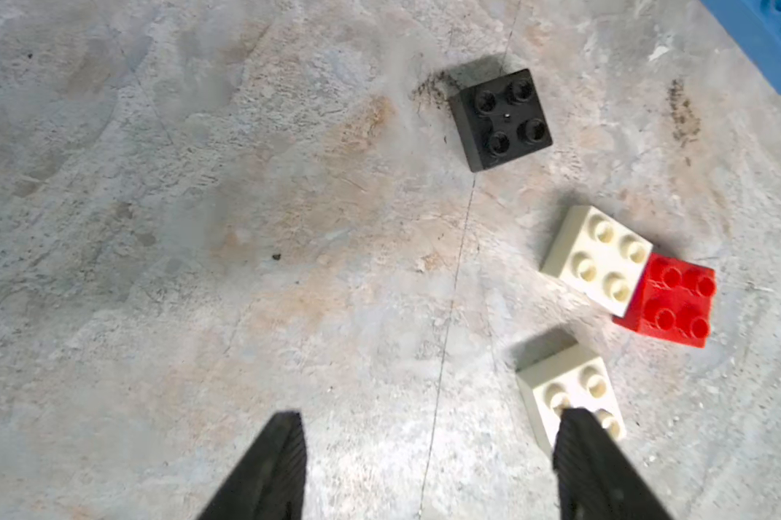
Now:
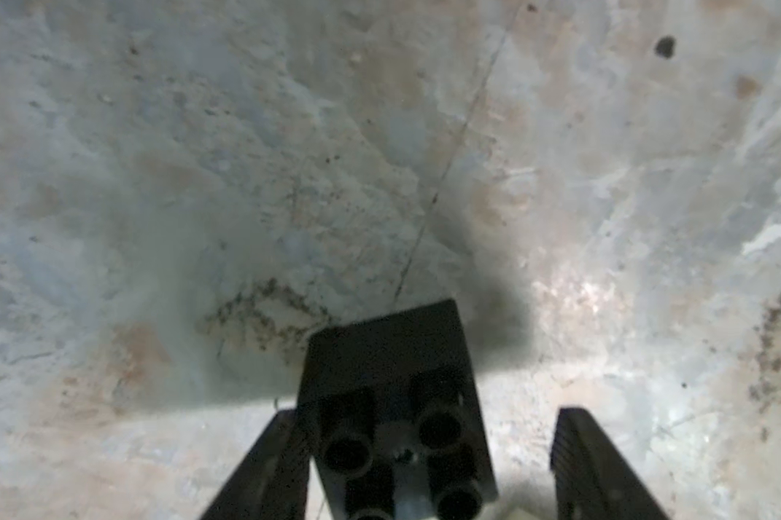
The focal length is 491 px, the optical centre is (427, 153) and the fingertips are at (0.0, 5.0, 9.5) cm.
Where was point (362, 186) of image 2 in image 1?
[479, 27]
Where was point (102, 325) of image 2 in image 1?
[365, 95]
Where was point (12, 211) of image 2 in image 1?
[332, 38]
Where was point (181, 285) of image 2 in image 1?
[403, 74]
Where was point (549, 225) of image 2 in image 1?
[561, 45]
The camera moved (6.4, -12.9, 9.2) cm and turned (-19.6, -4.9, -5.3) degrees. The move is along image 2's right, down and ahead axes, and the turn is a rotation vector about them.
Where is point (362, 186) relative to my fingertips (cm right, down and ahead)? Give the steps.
Same point in image 1: (479, 27)
Lens distortion: small
With the camera's turn undone = (479, 27) rotated by (19.6, 4.9, 5.3) degrees = (557, -173)
Shift in y = -173 - 186 = -359 px
Pixels from centre = -173 - 153 = -326 px
Depth = (focal length * move down - pixels from centre * move ahead) / shift = (491 * (-12.9) - (-326) * 9.2) / (-359) = (-6333.9 - (-2999.2)) / (-359) = -3334.7 / (-359) = 9.3 cm
Right of the camera = (x - centre x) * depth / focal length = (362 - 427) * 9.3 / 491 = -1.2 cm
Down from the camera = (y - centre y) * depth / focal length = (186 - 153) * 9.3 / 491 = 0.6 cm
Offset = (right, down, depth) - fingertips = (-1.2, 0.6, 9.3) - (0.0, 5.0, 9.5) = (-1.2, -4.4, -0.2) cm
Between the fingers? no
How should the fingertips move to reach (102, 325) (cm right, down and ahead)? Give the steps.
Same point in image 1: (365, 95)
Lens distortion: small
With the camera's turn undone = (365, 95) rotated by (19.6, 4.9, 5.3) degrees = (418, -93)
Shift in y = -93 - 325 = -418 px
Pixels from centre = -93 - 153 = -246 px
Depth = (focal length * move down - pixels from centre * move ahead) / shift = (491 * (-12.9) - (-246) * 9.2) / (-418) = (-6333.9 - (-2263.2)) / (-418) = -4070.7 / (-418) = 9.7 cm
Right of the camera ~ -6.5 cm
Down from the camera ~ 3.2 cm
Offset = (right, down, depth) - fingertips = (-6.5, 3.2, 9.7) - (0.0, 5.0, 9.5) = (-6.5, -1.8, 0.2) cm
Between the fingers? no
